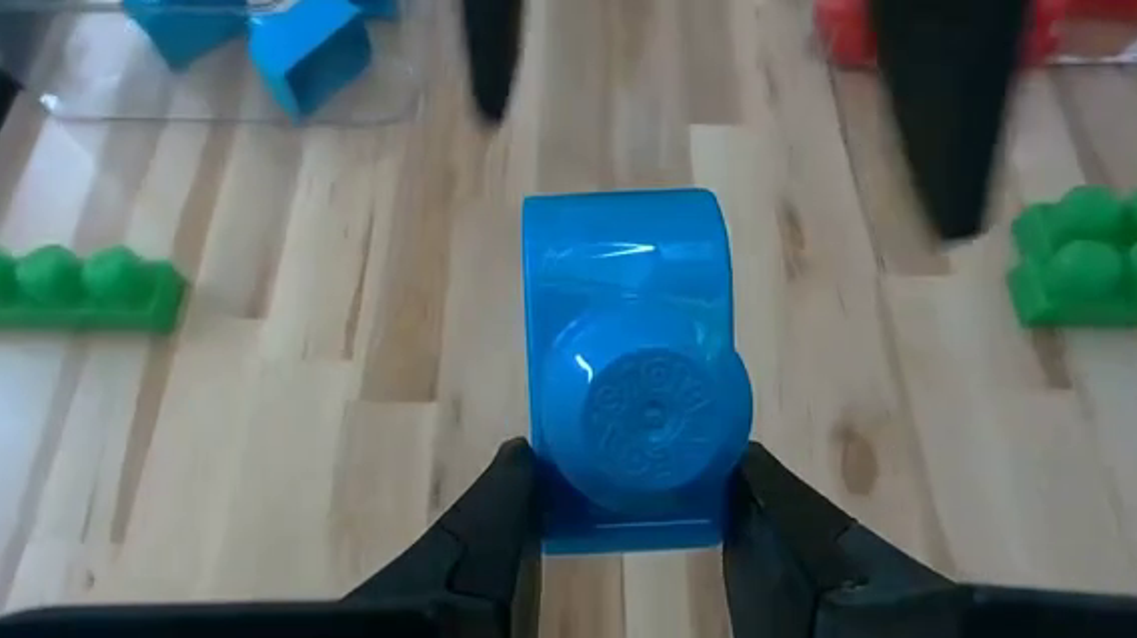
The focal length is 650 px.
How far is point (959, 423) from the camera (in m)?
0.304
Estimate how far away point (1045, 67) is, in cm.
39.4
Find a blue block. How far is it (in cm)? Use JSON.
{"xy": [639, 377], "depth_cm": 8.0}
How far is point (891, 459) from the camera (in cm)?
29.8
